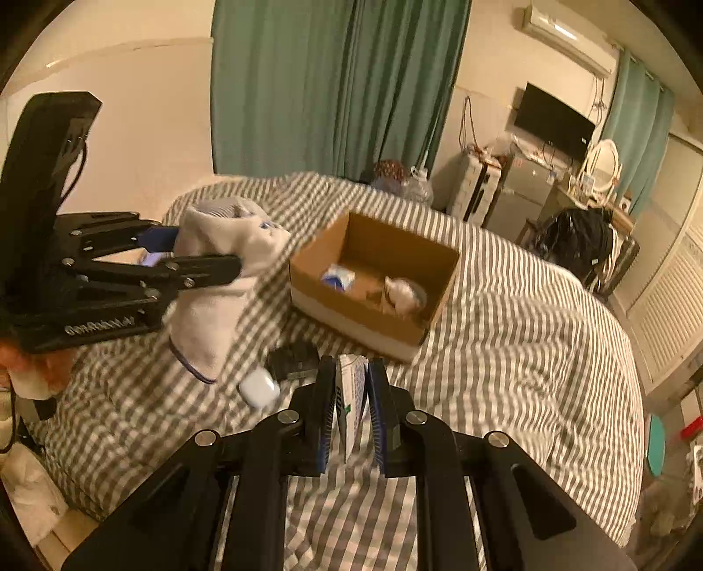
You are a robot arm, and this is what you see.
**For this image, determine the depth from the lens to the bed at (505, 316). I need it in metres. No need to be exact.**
0.43

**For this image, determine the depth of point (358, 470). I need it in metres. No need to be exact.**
0.22

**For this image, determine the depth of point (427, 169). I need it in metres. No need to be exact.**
2.11

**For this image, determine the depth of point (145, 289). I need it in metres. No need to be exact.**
0.09

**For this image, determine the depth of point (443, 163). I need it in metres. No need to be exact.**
2.02

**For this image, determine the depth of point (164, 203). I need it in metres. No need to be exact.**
0.67

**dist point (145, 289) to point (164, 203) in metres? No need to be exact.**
0.82

